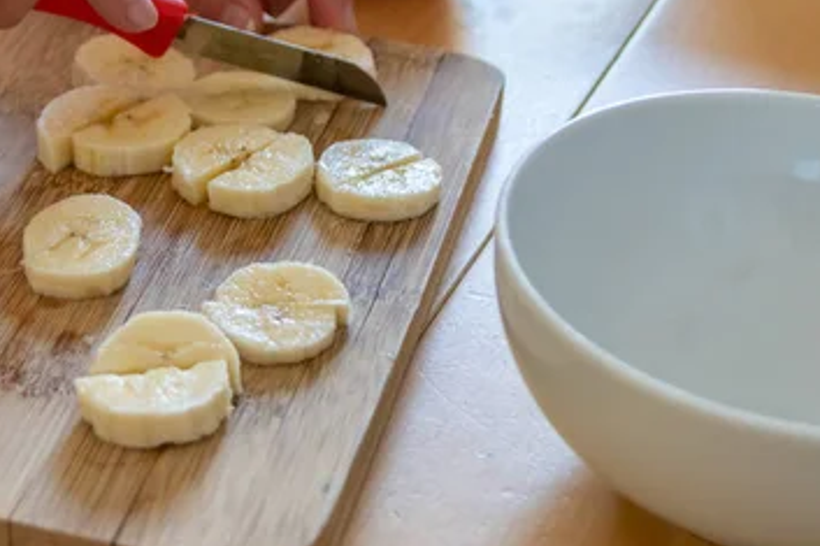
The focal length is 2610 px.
So how long's the banana slice at <156, 405>?
=> 3.3 cm.
What's the distance from my viewpoint to the banana slice at <156, 405>?
=> 56.4 cm.
